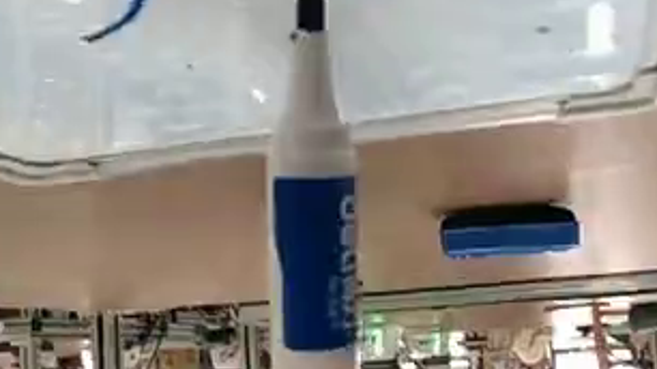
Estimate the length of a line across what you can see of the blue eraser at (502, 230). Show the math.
True size ≈ 10.6 cm
Edge pixels: (440, 233), (578, 227)
Size in pixels = √((578 − 440)² + (233 − 227)²) = 138 px
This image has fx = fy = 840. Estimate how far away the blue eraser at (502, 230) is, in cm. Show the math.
Depth = focal length × true size ÷ size in pixels = 840 × 10.6 ÷ 138 = 64.5 cm
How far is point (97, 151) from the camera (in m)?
0.366
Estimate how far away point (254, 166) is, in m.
0.445
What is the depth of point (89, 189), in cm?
47.7
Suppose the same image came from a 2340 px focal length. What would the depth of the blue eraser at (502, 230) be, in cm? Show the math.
Depth = focal length × true size ÷ size in pixels = 2340 × 10.6 ÷ 138 = 179.7 cm
